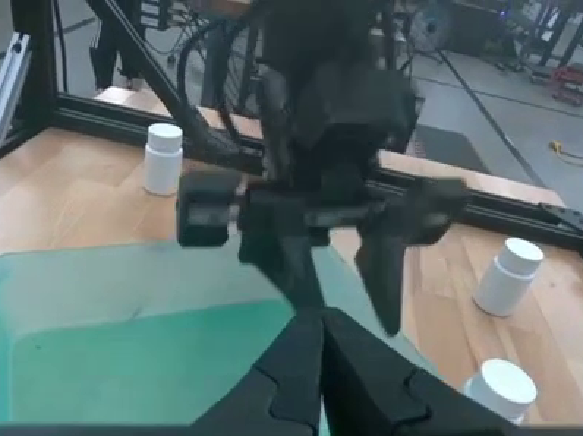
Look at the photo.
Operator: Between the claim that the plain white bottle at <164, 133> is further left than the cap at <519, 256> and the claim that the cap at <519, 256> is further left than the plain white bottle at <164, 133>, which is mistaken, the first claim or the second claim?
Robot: The second claim.
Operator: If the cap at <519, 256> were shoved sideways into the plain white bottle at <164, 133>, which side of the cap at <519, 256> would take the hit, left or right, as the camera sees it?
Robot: Left.
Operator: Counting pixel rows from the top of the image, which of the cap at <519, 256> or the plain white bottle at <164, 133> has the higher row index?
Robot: The cap.
